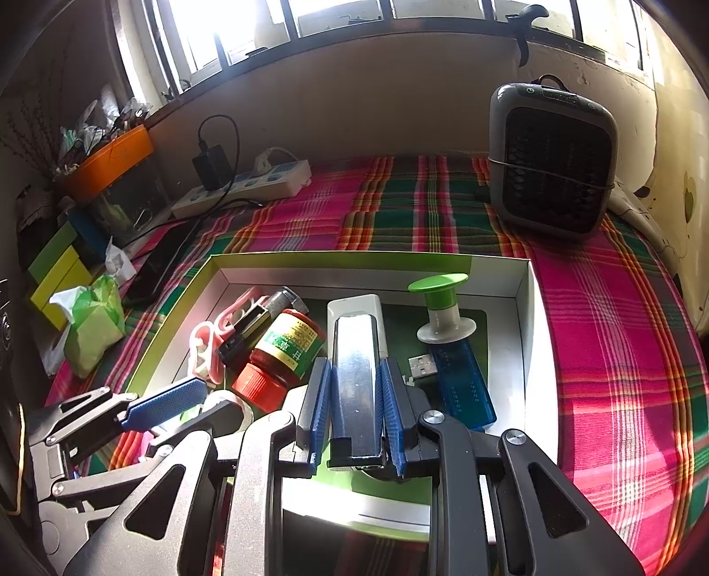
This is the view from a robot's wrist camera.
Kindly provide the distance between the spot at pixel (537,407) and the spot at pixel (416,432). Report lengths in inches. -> About 2.9 inches.
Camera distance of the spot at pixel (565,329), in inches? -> About 5.5 inches.
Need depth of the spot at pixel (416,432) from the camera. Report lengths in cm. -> About 7.3 centimeters.
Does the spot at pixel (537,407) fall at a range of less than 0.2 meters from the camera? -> Yes.
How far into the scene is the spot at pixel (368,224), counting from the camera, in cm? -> About 25.0 centimeters.
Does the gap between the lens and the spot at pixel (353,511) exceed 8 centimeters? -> Yes.
